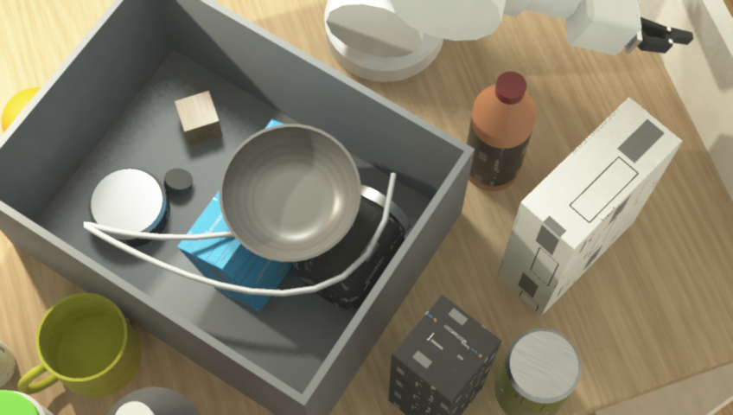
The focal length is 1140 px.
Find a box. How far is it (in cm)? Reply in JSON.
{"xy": [442, 362], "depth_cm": 101.0}
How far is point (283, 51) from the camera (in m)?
1.166
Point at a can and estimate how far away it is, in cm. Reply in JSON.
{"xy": [130, 204], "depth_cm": 123.9}
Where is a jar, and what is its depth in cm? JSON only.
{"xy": [353, 249], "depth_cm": 116.6}
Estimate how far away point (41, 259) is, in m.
1.234
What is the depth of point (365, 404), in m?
1.196
